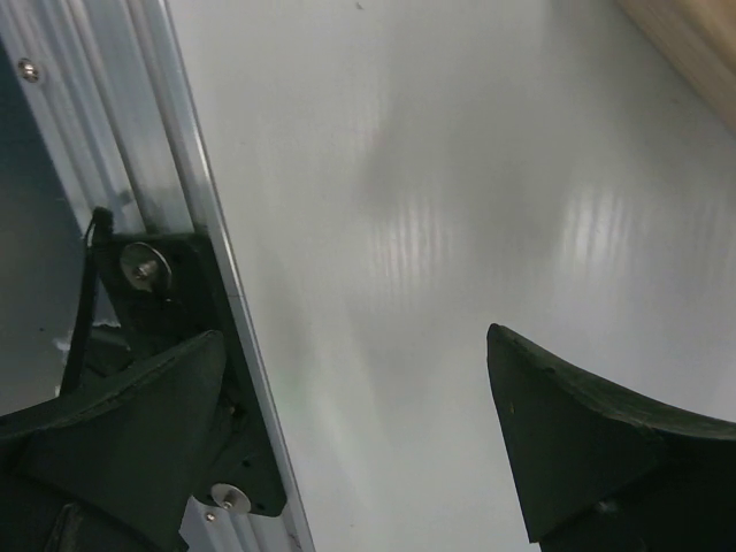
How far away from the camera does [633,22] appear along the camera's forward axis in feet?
0.445

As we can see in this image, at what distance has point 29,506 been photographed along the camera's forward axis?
65mm

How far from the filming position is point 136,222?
22.9 centimetres

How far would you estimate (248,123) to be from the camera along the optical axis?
0.613 ft

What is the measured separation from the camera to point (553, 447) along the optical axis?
0.095 m

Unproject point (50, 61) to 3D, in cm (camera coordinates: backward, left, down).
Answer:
(-19.7, 14.1, -9.6)

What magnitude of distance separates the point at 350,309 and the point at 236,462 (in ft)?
0.523

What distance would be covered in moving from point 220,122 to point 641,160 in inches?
6.35

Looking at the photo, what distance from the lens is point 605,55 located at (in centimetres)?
14.1

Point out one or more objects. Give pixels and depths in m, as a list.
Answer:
- metal rail (238,291): 0.231 m

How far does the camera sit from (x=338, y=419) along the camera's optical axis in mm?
253

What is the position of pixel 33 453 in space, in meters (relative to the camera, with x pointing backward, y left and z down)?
(-0.065, 0.049, 0.025)

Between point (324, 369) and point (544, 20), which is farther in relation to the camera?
point (324, 369)

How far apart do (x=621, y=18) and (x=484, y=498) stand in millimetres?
231

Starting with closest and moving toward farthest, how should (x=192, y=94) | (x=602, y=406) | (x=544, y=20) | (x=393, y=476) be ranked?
(x=602, y=406), (x=544, y=20), (x=192, y=94), (x=393, y=476)

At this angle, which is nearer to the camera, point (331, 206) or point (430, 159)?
point (430, 159)

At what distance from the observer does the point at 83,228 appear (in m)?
0.240

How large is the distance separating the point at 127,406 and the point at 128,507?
0.80 inches
